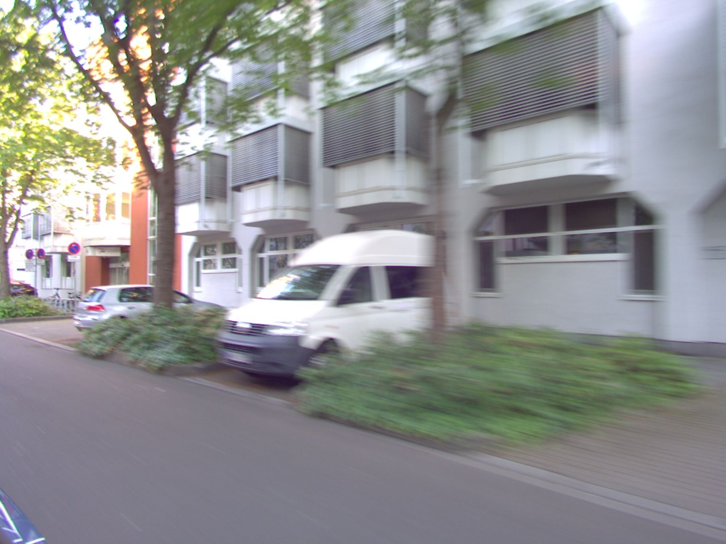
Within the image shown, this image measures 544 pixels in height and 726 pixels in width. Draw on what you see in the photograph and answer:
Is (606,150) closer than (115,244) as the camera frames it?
Yes

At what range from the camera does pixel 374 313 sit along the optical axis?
7.49 m

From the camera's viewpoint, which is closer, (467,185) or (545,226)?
(545,226)

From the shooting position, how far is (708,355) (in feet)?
28.0

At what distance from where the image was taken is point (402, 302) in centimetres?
805

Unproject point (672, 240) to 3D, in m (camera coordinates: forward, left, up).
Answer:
(8.70, -5.81, 0.58)

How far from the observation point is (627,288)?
372 inches

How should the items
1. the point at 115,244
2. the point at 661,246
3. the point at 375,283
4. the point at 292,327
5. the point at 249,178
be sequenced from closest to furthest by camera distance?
the point at 292,327 < the point at 375,283 < the point at 661,246 < the point at 249,178 < the point at 115,244

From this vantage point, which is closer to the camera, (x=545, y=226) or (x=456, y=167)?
(x=545, y=226)

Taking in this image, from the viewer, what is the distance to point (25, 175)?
21141mm

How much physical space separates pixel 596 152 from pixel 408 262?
13.8 ft

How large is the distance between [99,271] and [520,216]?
26.6m

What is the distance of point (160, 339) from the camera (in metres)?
8.79

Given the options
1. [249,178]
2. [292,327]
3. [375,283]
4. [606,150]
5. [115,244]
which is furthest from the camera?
[115,244]

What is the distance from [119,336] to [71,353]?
239cm

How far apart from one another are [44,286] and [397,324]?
3704 centimetres

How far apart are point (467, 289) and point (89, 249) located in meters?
22.9

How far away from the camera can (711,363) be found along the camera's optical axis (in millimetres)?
7906

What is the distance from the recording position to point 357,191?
12.5 meters

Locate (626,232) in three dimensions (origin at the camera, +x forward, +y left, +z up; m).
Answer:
(9.48, -5.39, 0.79)

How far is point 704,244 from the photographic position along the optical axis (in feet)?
28.2

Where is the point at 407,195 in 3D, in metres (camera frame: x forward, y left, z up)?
(11.92, -1.15, 1.90)

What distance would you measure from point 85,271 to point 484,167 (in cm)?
2828
